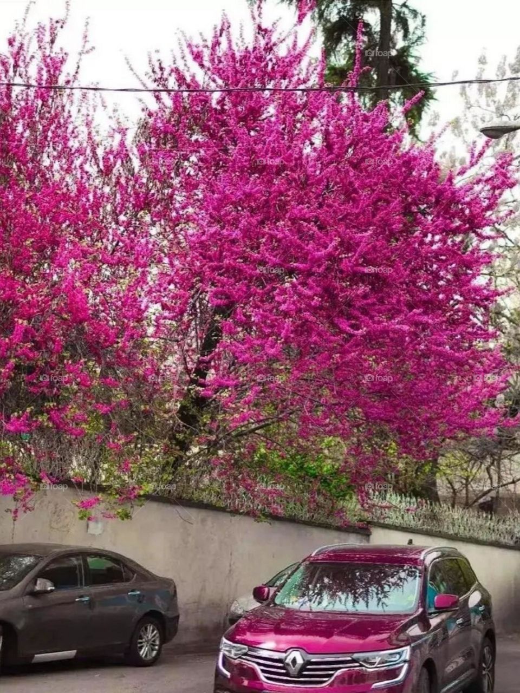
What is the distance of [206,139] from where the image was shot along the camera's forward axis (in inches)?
627

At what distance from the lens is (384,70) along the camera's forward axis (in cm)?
2211

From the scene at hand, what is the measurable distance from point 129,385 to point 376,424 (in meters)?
3.59

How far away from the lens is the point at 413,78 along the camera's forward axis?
22.6 m

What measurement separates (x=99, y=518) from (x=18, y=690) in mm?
4344

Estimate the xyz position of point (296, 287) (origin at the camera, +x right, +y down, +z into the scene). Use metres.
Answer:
(0.46, -0.75, 13.27)

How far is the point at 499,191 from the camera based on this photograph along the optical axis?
14.5 meters

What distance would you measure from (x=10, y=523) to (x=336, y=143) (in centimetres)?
675

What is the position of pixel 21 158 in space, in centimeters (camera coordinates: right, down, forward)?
(-338, -266, 1462)

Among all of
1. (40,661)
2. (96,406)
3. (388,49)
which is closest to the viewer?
(40,661)

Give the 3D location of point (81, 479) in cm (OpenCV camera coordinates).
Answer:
(-236, 177, 1367)

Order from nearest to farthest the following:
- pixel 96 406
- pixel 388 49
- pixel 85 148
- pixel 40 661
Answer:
pixel 40 661 → pixel 96 406 → pixel 85 148 → pixel 388 49

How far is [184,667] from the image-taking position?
41.5 ft

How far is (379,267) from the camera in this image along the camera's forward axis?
44.4 feet

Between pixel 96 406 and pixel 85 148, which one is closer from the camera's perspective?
pixel 96 406

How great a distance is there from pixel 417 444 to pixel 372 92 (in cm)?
1016

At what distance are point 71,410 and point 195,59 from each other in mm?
6179

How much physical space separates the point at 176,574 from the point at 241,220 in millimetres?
5382

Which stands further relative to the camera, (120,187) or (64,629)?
(120,187)

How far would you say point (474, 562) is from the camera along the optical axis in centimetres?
2095

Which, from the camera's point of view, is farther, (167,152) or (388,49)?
(388,49)

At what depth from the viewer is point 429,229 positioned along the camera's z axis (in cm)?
1394

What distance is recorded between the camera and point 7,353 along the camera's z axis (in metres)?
12.7
